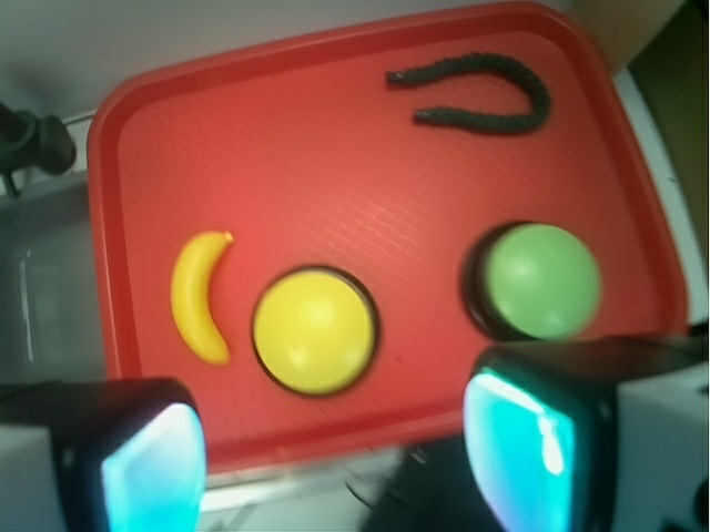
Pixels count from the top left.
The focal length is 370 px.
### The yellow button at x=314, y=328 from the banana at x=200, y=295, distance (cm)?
Roughly 8.1 centimeters.

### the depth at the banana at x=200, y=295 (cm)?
Roughly 23.8 centimeters.

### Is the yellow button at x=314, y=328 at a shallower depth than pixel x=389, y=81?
Yep.

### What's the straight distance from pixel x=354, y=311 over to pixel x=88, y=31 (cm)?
Roughly 28.1 centimeters.

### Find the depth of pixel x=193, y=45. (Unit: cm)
Roughly 27.2 centimeters.

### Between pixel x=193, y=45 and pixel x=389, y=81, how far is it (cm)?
Roughly 15.4 centimeters.

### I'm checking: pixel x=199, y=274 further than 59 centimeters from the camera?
Nope.

